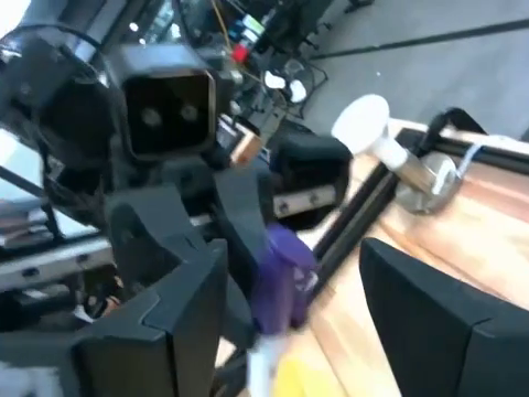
If this image had been mistakenly mirrored left-to-right, on which side of the purple cap at column 282, row 275 would the white knob at column 364, row 119 appear, right or left? -> left
As the camera sees it, on which side, right or left, is the white knob at column 364, row 119 free to be touched without a sideways swipe also catching the purple cap at column 282, row 275? -> right
